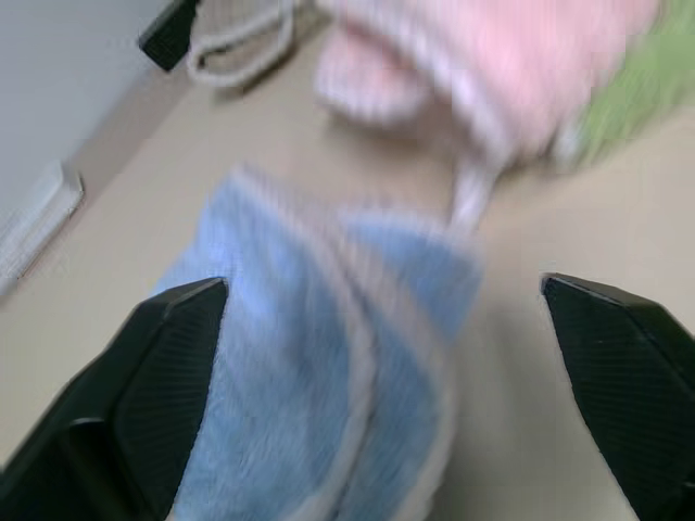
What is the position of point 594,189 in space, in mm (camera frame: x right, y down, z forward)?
(82, -23, 138)

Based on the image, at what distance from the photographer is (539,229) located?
0.142 metres

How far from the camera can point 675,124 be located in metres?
0.133

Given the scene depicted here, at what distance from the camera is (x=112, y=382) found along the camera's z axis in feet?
0.195

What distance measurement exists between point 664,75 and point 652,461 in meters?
0.132

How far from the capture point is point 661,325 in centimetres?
6.9

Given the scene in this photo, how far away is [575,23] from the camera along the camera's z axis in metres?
0.128

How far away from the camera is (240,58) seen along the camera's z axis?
12.81 inches

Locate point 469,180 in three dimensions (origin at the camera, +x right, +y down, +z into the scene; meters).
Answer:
(0.049, -0.030, 0.162)

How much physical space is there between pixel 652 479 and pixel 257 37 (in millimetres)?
347

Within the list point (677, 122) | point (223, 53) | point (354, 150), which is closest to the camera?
point (677, 122)

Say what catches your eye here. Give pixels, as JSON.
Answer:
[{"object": "towel", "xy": [326, 359]}]

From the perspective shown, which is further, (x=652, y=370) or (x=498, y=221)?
(x=498, y=221)

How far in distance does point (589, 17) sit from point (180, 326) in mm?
145

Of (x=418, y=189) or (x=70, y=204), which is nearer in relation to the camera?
(x=418, y=189)

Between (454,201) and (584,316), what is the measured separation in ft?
0.278

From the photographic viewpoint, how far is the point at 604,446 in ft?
0.253

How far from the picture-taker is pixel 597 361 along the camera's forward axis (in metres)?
0.080
